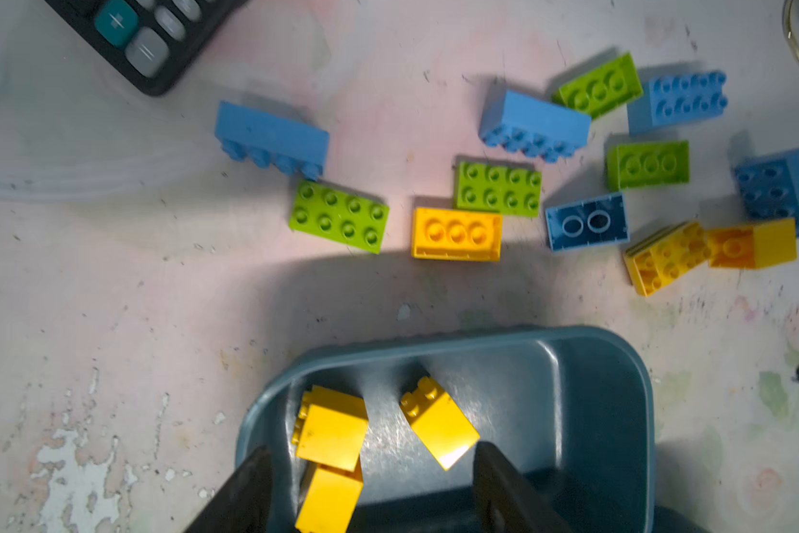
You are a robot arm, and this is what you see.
fingertips—the light blue lego at (283,142) distance in inches?
6.5 in.
fingertips—the yellow brick at (439,423) distance in inches?
5.2 in.
fingertips—the green brick at (340,216) distance in inches?
6.0 in.
fingertips—the black calculator distance in inches?
9.5 in.
